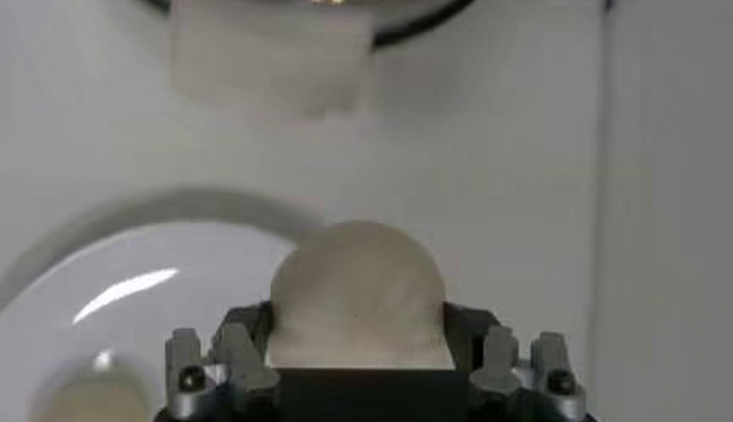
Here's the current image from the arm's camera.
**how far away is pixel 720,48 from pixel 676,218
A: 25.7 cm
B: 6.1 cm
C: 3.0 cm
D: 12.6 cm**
D

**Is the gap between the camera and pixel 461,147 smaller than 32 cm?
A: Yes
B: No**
B

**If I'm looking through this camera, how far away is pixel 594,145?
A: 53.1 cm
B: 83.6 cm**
A

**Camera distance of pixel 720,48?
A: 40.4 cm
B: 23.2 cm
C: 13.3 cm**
A

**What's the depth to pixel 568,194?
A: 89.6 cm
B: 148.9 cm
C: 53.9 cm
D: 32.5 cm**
C

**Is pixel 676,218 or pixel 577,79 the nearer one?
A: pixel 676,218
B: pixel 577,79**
A

